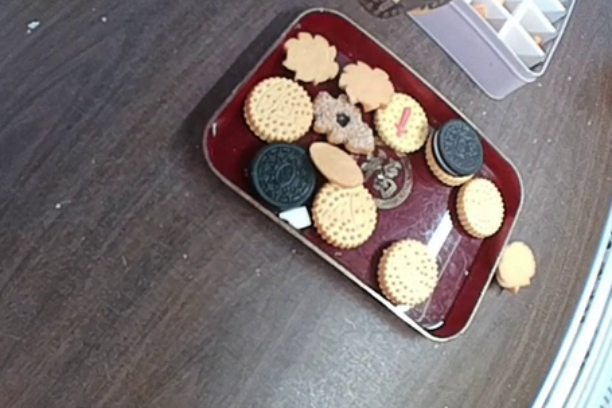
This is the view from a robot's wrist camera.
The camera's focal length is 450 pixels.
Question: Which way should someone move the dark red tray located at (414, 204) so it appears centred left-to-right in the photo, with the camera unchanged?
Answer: Left

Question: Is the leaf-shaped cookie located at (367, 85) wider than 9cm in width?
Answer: Nope

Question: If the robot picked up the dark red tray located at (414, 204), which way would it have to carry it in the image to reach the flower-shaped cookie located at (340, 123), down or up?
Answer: Up

